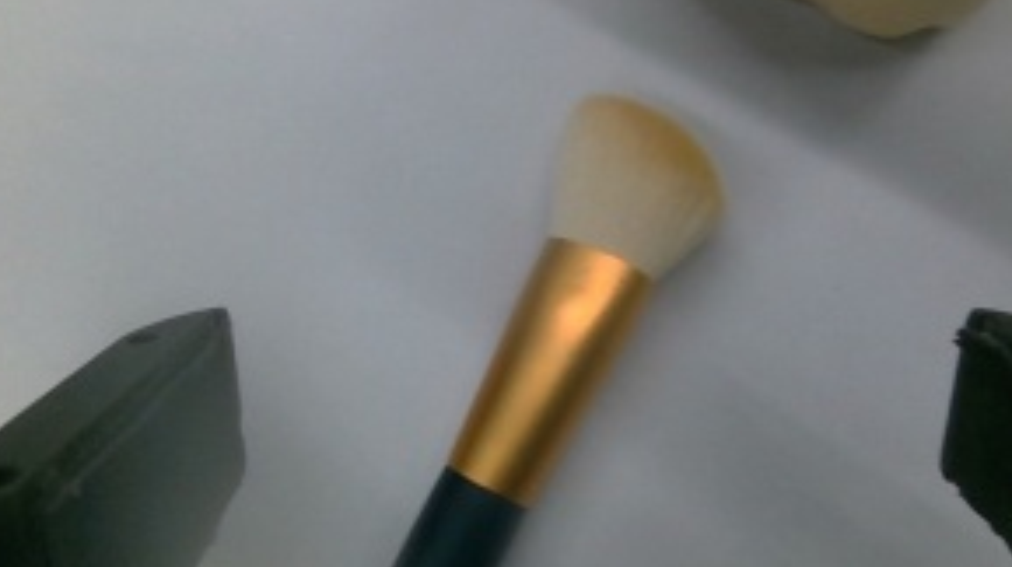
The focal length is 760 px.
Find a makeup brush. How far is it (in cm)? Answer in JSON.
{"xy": [635, 211], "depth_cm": 13.7}
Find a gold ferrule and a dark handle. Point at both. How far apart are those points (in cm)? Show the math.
Gold ferrule: at (583, 295), depth ≈ 13.7 cm
Dark handle: at (460, 537), depth ≈ 13.1 cm
Gap across the image ≈ 4.7 cm
Depth gap = 13.7 − 13.1 = 0.6 cm
Distance = √(gap across the image² + depth gap²) = √(4.7² + 0.6²) = 4.7 cm
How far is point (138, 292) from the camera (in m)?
0.164
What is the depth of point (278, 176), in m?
0.167
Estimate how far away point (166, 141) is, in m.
0.172
